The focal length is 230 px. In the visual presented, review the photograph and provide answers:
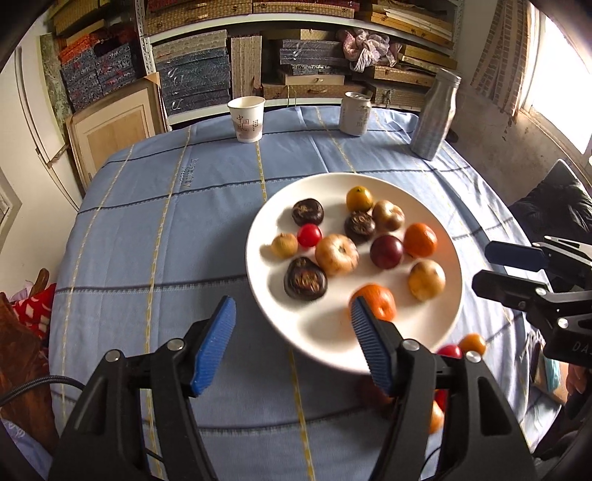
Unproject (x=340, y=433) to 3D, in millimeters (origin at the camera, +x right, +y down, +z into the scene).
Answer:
(45, 179, 156)

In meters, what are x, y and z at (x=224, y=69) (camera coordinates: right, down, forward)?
(-0.363, -0.927, 0.906)

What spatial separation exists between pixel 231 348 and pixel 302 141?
39.2 cm

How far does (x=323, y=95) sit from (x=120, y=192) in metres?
1.218

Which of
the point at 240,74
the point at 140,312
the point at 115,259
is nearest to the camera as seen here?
the point at 140,312

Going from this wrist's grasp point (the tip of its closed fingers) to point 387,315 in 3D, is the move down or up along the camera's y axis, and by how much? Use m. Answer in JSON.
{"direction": "down", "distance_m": 0.028}

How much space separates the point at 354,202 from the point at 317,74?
45.65 inches

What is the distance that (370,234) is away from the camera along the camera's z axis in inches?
10.13

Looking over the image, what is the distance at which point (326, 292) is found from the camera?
0.234 m

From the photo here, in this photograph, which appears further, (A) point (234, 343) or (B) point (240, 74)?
(B) point (240, 74)

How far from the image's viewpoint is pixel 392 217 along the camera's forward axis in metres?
0.262

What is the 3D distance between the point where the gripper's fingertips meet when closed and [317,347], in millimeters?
80

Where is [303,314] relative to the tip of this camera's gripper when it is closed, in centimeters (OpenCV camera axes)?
(1.1, 3.4, 8.6)

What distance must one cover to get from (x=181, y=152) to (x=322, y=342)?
0.441 metres

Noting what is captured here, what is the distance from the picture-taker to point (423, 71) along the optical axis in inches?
36.60

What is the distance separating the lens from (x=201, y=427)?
15.4 cm

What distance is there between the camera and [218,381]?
18.5cm

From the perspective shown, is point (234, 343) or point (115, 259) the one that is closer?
point (234, 343)

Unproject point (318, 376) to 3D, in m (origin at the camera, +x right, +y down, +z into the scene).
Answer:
(0.025, 0.128, 0.192)

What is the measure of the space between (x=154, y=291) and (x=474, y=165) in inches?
73.45

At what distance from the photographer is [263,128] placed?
0.457 metres

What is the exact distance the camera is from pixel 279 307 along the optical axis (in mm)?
210

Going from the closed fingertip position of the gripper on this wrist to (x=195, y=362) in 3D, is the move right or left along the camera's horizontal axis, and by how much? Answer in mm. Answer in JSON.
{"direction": "left", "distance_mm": 35}

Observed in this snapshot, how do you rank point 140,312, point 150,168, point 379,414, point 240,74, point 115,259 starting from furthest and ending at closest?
point 240,74
point 150,168
point 115,259
point 140,312
point 379,414

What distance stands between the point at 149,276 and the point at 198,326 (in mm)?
208

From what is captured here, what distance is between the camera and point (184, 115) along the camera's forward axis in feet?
3.416

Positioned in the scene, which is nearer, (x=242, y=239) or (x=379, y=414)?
(x=379, y=414)
